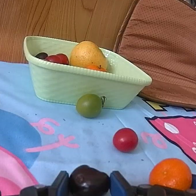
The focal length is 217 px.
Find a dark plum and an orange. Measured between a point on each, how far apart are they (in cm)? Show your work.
Dark plum: at (89, 184), depth ≈ 14.3 cm
Orange: at (170, 174), depth ≈ 16.8 cm
Difference across the image ≈ 6.7 cm
Depth difference = 16.8 − 14.3 = 2.5 cm
Total distance = √(difference across the image² + depth difference²) = √(6.7² + 2.5²) = 7.2 cm
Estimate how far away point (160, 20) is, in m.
0.428
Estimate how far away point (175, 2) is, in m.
0.412
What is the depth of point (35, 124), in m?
0.215
